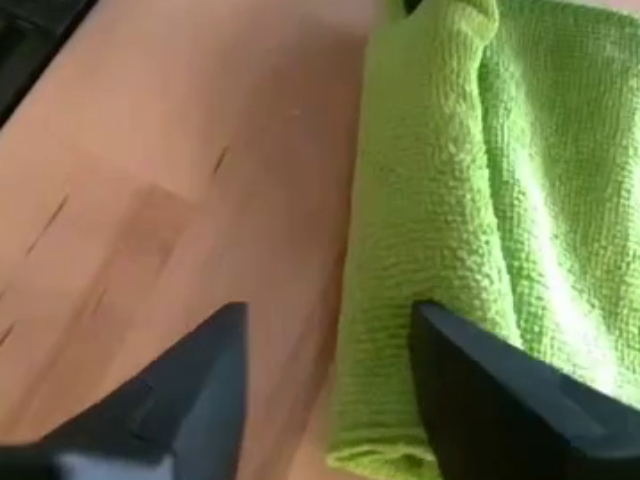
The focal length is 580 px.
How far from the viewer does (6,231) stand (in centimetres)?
12.1

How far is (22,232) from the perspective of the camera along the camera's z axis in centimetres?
12.1

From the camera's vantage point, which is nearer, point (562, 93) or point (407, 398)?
point (407, 398)

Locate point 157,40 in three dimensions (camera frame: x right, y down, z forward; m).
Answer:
(-0.043, -0.052, 0.146)

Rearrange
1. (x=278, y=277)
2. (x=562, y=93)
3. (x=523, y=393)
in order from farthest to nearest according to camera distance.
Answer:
(x=562, y=93) → (x=278, y=277) → (x=523, y=393)

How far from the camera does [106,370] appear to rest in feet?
0.383

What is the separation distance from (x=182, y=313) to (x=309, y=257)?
3.2cm

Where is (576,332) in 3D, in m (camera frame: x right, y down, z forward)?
(0.057, 0.021, 0.133)

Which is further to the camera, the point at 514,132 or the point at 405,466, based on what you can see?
the point at 514,132

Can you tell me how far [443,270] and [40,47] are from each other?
109 millimetres

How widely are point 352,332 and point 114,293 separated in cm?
5.1

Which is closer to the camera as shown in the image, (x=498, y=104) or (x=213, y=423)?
(x=213, y=423)

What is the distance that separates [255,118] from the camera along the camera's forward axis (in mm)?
146

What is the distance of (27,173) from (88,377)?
48mm

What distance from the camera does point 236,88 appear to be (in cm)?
14.7

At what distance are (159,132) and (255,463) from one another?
7.9 centimetres

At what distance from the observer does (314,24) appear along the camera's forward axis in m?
0.161

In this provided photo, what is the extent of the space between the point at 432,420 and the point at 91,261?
0.255 ft

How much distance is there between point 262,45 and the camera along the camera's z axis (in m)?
0.154

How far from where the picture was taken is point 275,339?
0.421ft

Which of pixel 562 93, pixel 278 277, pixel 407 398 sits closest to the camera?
pixel 407 398

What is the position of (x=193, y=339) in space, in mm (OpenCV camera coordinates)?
(-19, 15, 84)

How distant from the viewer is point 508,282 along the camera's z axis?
0.118 metres
